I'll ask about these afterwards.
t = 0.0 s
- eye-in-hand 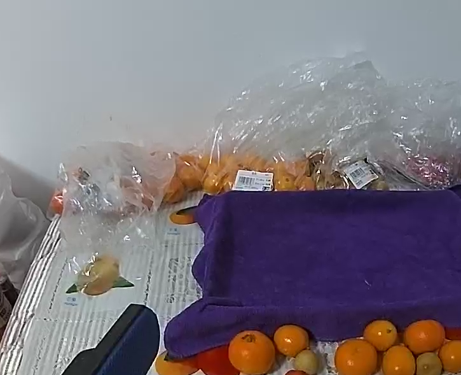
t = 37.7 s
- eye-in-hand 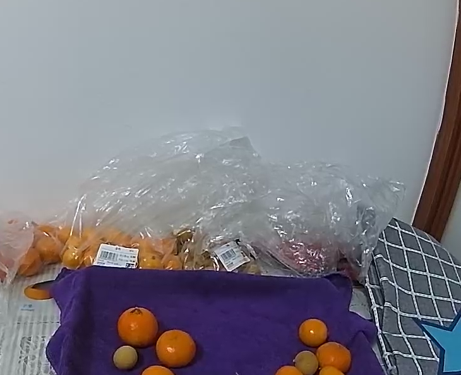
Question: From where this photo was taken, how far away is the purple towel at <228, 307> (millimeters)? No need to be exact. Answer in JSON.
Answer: {"result_mm": 472}

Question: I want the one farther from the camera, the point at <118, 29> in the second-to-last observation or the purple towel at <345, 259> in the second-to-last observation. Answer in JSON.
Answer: {"result": "point at <118, 29> in the second-to-last observation"}

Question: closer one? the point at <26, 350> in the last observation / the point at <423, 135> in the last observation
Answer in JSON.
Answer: {"result": "point at <26, 350> in the last observation"}

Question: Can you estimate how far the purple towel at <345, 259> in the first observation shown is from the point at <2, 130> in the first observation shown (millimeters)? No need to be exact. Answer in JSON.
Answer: {"result_mm": 647}

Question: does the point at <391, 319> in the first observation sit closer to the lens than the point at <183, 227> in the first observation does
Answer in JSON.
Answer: {"result": true}

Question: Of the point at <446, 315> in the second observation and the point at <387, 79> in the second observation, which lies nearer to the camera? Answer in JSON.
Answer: {"result": "point at <446, 315> in the second observation"}

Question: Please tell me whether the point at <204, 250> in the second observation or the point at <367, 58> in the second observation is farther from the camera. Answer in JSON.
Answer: {"result": "point at <367, 58> in the second observation"}

